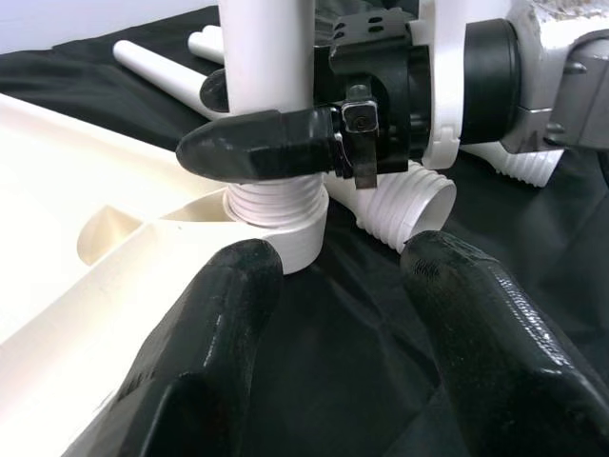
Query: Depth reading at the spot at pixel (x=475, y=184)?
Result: Somewhere near 278 millimeters.
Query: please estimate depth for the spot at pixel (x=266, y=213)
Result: 175 millimeters, roughly.
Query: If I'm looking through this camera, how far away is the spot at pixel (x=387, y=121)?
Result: Close to 139 millimeters.
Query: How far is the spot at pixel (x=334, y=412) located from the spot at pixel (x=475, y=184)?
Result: Straight line: 199 millimeters.
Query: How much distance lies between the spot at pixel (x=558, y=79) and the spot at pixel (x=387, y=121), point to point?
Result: Around 56 millimeters.
